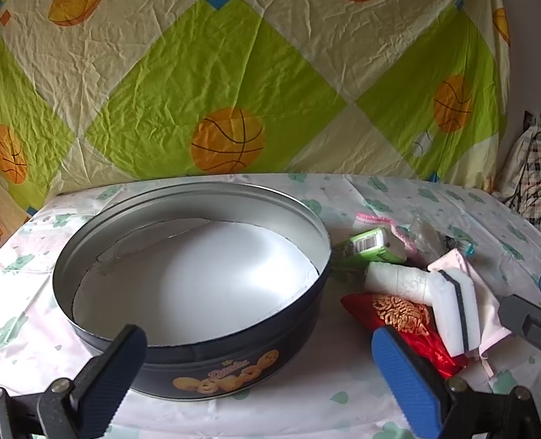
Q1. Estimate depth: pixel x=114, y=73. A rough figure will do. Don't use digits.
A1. forty centimetres

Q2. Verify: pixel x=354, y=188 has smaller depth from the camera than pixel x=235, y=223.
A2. nope

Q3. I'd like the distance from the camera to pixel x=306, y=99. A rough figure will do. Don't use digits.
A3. fifty centimetres

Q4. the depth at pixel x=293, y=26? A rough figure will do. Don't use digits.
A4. forty-two centimetres

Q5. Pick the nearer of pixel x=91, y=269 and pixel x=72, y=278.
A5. pixel x=72, y=278

